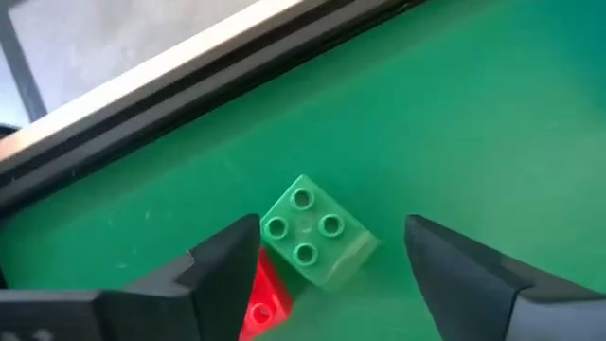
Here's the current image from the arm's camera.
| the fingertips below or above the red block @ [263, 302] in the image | above |
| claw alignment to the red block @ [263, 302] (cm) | left: 2.8 and down: 4.0 |
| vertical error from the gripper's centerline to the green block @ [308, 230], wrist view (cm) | down: 1.2 |
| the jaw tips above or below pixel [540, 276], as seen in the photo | above |
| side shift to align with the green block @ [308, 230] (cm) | left: 0.9 |
